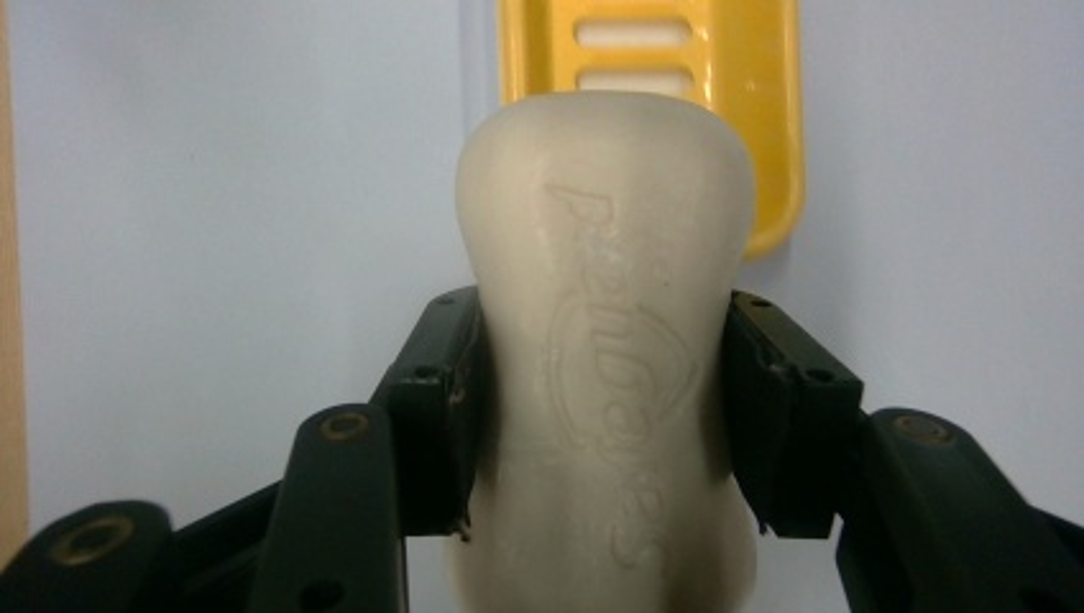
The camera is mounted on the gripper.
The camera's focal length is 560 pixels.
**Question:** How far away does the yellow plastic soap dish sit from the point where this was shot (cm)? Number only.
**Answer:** 19.1

